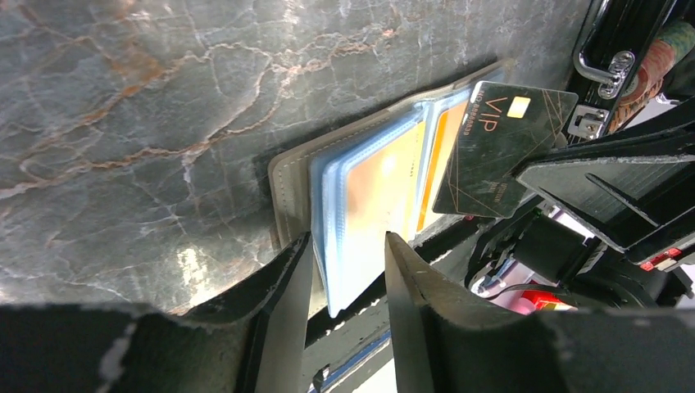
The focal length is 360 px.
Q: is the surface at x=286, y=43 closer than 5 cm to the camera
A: nope
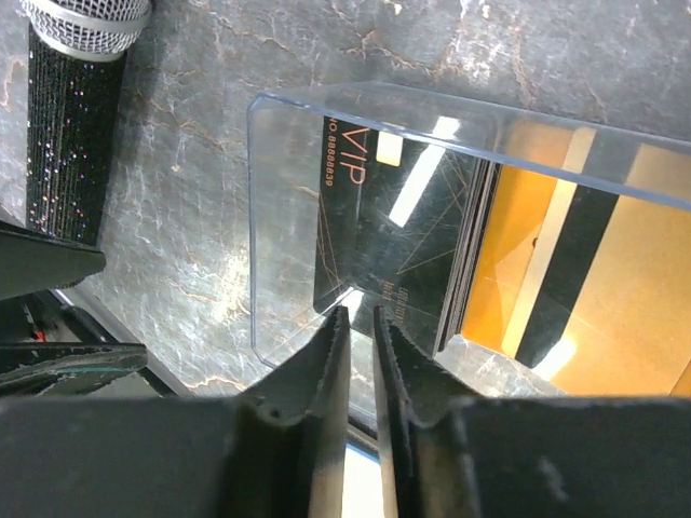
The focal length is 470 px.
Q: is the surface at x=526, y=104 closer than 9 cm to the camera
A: nope
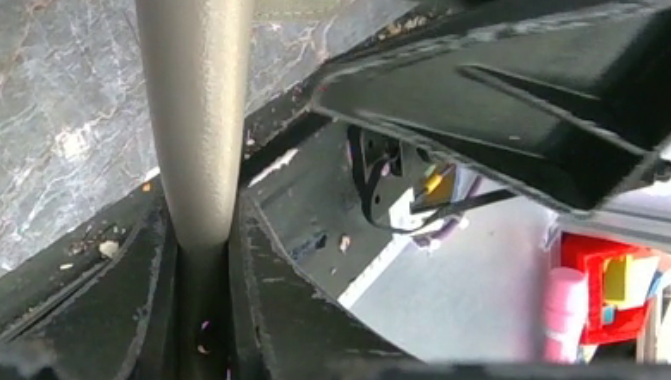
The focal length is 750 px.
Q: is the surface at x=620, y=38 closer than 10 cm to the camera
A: nope
